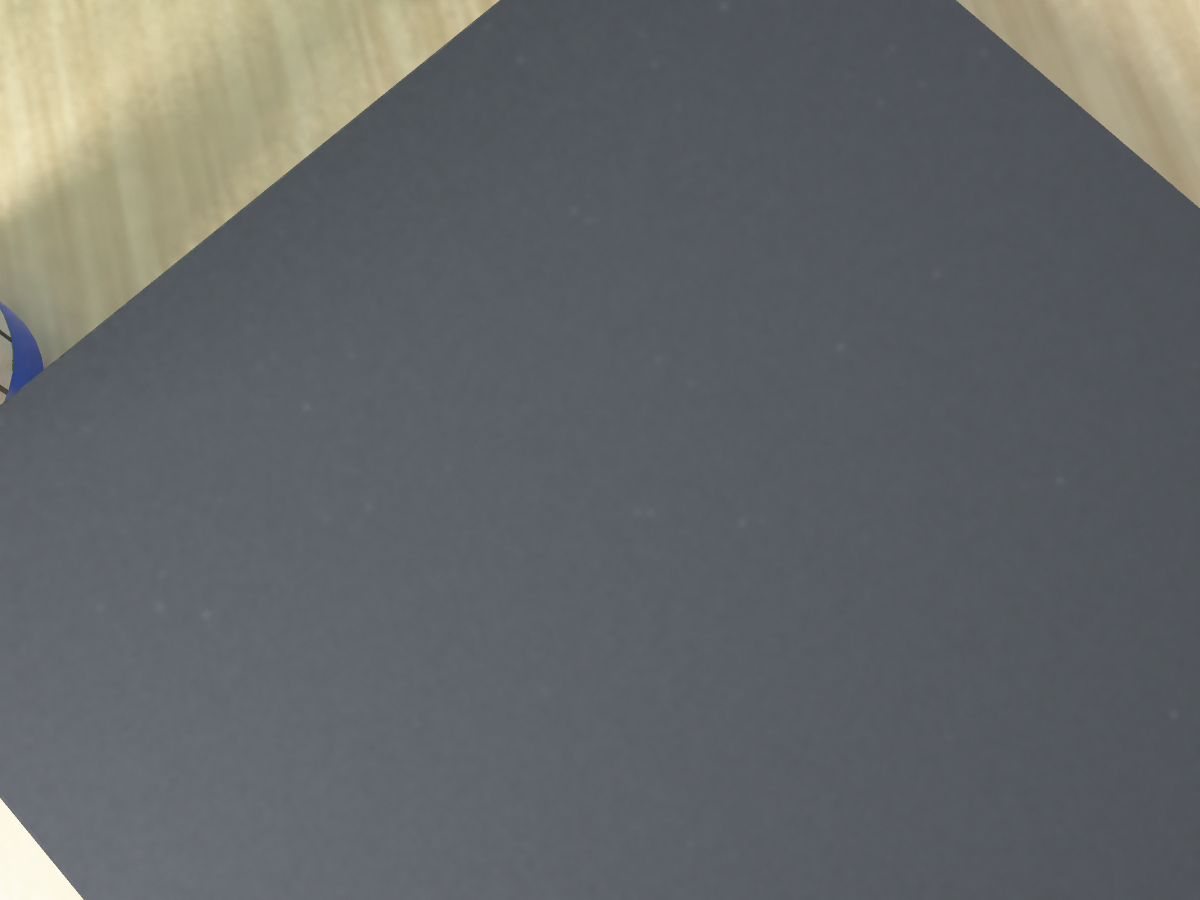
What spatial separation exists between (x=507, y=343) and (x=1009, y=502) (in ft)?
0.287

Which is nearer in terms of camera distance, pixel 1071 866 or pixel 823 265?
pixel 1071 866

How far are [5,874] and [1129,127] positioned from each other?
292 mm

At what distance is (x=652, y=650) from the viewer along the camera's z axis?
7.34 inches

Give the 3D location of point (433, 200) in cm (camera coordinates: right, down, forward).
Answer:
(-2.9, -4.4, 20.5)

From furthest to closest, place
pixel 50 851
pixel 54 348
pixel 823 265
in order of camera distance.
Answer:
pixel 54 348 > pixel 823 265 > pixel 50 851

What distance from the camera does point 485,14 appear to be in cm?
21.5

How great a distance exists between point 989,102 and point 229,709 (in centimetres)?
16.7

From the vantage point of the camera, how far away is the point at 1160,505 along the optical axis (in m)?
0.195

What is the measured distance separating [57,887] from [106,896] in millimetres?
65

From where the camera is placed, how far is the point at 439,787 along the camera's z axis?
18.0cm

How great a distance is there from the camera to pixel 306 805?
17.9cm

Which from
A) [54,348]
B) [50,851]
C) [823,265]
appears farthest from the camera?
[54,348]

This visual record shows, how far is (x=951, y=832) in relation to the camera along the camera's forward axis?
18.1 cm

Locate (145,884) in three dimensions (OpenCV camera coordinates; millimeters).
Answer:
(-68, 65, 176)

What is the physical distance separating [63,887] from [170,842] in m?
0.070

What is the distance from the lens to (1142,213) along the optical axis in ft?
0.683

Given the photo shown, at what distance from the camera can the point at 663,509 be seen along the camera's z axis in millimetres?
192

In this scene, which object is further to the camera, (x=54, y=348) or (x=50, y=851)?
(x=54, y=348)

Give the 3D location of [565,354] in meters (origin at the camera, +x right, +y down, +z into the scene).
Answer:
(-0.006, -0.016, 0.199)

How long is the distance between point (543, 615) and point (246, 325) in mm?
70

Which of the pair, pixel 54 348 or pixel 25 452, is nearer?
pixel 25 452

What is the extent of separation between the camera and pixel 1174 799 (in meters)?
0.183
